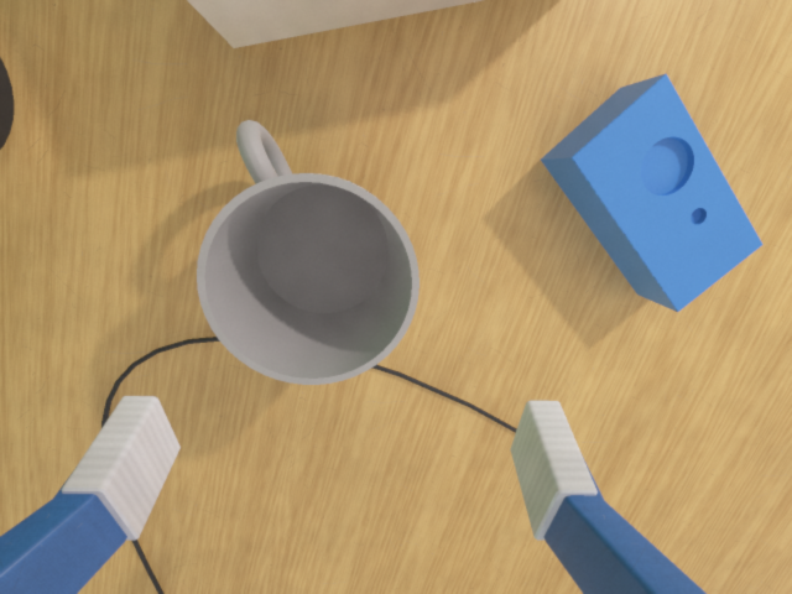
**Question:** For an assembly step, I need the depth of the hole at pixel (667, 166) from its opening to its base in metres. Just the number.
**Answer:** 0.005

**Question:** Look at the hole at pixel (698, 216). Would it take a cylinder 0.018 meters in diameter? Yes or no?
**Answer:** no

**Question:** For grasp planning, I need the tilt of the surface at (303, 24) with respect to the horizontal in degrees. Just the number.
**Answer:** 90

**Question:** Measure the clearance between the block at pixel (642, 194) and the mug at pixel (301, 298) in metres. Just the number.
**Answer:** 0.098

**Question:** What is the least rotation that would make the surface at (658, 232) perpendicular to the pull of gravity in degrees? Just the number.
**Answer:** 0

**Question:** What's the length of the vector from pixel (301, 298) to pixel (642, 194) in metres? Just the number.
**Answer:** 0.206

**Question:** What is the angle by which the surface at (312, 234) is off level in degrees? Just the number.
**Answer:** 0

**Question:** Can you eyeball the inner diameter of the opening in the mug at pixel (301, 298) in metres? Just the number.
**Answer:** 0.087

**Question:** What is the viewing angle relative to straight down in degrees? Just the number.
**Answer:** 18

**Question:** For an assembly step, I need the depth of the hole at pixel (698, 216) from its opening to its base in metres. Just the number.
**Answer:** 0.004

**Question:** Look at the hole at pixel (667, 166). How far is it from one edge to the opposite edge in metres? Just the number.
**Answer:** 0.030

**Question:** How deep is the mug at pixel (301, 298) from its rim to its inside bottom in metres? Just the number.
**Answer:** 0.080

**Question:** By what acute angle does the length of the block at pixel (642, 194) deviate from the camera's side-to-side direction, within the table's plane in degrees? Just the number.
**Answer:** 48

